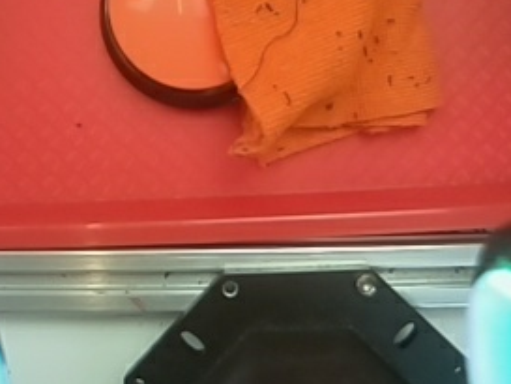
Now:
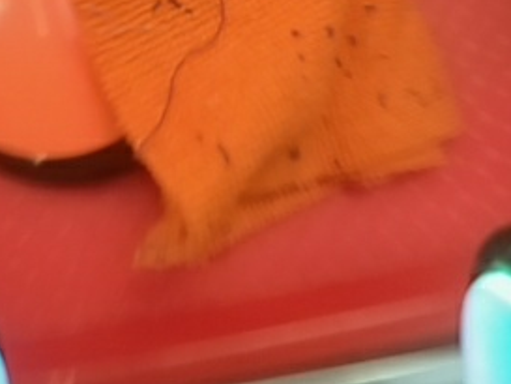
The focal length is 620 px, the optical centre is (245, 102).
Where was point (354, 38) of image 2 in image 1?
[378, 38]
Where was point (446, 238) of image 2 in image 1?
[423, 176]
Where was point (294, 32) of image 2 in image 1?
[338, 32]
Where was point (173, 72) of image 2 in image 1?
[263, 48]
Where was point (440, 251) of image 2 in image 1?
[418, 184]
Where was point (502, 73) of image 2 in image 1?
[479, 73]
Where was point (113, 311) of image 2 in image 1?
[203, 191]
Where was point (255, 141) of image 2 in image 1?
[305, 94]
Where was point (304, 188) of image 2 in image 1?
[332, 128]
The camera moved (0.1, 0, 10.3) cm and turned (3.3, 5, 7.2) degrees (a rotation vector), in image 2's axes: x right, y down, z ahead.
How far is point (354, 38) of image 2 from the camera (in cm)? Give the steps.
Same point in image 1: (378, 38)
Lens distortion: small
Corrected for the turn = (378, 38) rotated by (-3.3, -5, -7.2) degrees = (315, 62)
Disparity in x = 315 − 354 = -39 px
Pixels from centre = 315 − 245 = 70 px
Depth = (focal length × move right − pixels from centre × move ahead) / disparity = (620 × 0.1 − 70 × 10.3) / (-39) = (62 − 721) / (-39) = -659 / (-39) = 16.9 cm
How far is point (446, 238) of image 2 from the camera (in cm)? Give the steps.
Same point in image 1: (423, 176)
Lens distortion: small
Corrected for the turn = (423, 176) rotated by (-3.3, -5, -7.2) degrees = (377, 191)
Disparity in x = 377 − 446 = -69 px
Pixels from centre = 377 − 245 = 132 px
Depth = (focal length × move right − pixels from centre × move ahead) / disparity = (620 × 0.1 − 132 × 10.3) / (-69) = (62 − 1359.6) / (-69) = -1297.6 / (-69) = 18.8 cm
